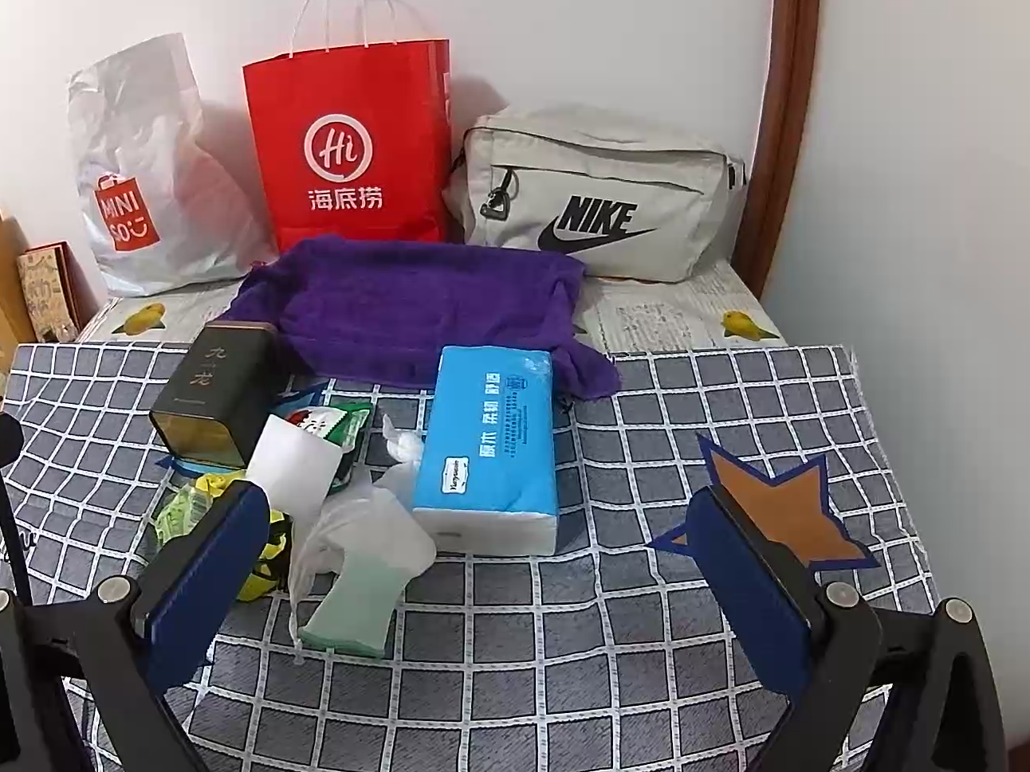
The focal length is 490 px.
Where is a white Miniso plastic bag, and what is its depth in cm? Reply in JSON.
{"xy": [169, 218], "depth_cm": 48.8}
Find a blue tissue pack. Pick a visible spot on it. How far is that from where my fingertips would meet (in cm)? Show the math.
Where the fingertips would meet: at (482, 480), depth ≈ 12.9 cm
Blue tissue pack: at (488, 470), depth ≈ 30.0 cm
Forward = object depth - fingertip depth = 30.0 - 12.9 = 17.1 cm
Right of the fingertips ≈ 0.5 cm
Down from the fingertips ≈ 4.2 cm
Straight-line distance = √(forward² + right² + down²) = √(17.1² + 0.5² + 4.2²) = 17.6 cm
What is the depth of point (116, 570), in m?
0.266
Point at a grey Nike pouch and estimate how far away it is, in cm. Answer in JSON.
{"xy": [634, 197], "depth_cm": 54.7}
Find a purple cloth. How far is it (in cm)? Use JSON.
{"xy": [368, 311], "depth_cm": 53.0}
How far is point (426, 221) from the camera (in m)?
0.585
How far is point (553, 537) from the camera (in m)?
0.293
